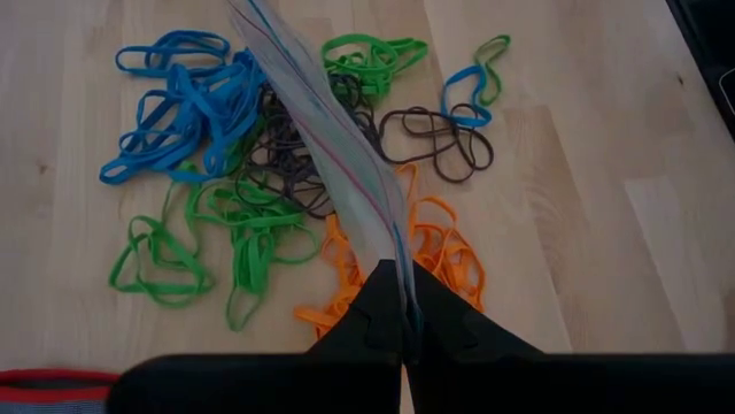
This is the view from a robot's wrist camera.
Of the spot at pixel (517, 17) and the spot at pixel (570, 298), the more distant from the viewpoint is the spot at pixel (517, 17).
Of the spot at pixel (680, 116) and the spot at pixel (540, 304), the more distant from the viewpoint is the spot at pixel (680, 116).
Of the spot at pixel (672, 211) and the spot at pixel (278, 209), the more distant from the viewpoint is the spot at pixel (672, 211).
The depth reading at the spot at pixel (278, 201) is 26.0 centimeters.
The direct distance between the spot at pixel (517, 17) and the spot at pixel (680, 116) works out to 16.9 centimeters.
